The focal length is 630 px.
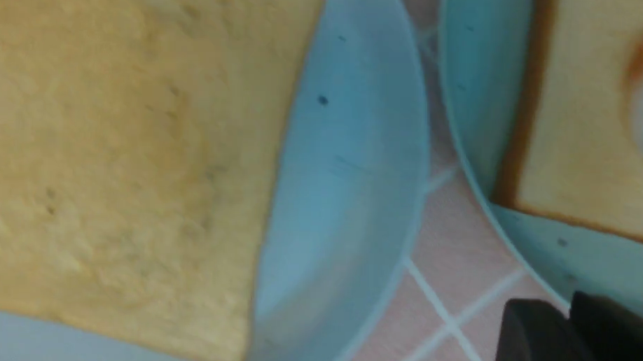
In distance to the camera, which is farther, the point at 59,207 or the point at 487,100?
the point at 487,100

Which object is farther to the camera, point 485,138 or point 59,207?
point 485,138

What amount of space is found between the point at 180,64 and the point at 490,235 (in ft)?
0.389

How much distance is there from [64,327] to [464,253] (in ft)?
0.427

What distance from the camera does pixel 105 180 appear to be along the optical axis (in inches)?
7.09

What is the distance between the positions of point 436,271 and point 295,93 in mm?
77

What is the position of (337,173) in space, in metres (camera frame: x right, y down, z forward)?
(0.005, -0.002, 0.208)

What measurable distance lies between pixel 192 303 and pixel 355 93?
8.5cm

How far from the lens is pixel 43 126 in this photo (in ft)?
0.583

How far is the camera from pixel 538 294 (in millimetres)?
221

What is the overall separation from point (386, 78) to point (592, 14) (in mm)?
72

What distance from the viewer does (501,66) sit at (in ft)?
0.736

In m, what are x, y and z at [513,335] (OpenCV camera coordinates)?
(0.032, 0.026, 0.107)

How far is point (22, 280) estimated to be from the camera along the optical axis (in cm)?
17.3

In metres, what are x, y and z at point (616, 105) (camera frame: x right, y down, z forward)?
(0.097, -0.025, 0.209)

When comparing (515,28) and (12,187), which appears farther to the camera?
(515,28)

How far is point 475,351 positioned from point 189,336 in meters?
0.097

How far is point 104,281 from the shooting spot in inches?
6.99

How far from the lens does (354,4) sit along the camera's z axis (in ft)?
0.681

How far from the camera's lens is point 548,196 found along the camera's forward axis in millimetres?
207

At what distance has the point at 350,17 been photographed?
208mm
